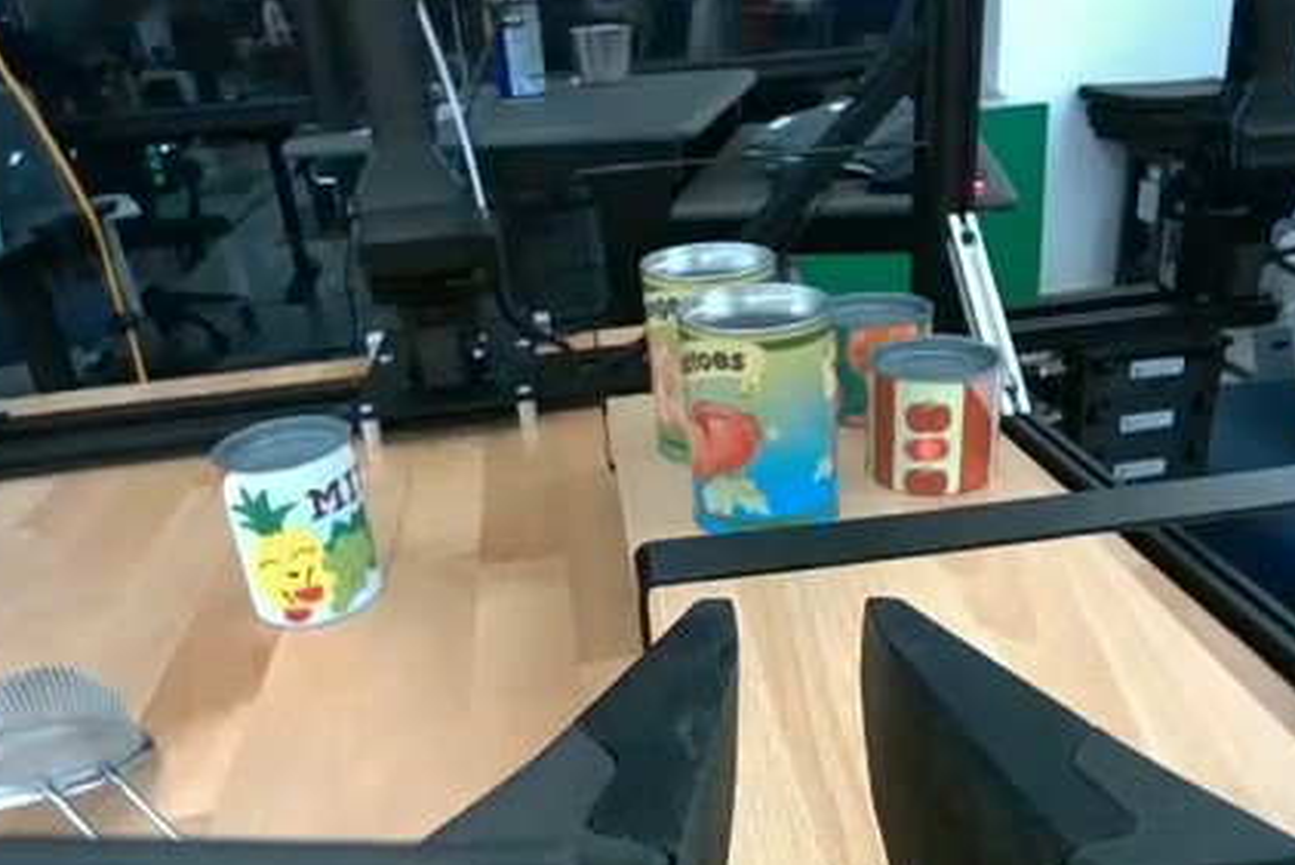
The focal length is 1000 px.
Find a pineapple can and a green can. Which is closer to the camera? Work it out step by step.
Pineapple can: at (293, 484), depth: about 45.4 cm
Green can: at (758, 343), depth: about 40.1 cm
Comparison: 40.1 < 45.4
Closer: green can
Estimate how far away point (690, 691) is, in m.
0.080
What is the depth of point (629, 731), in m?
0.073
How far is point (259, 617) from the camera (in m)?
0.492
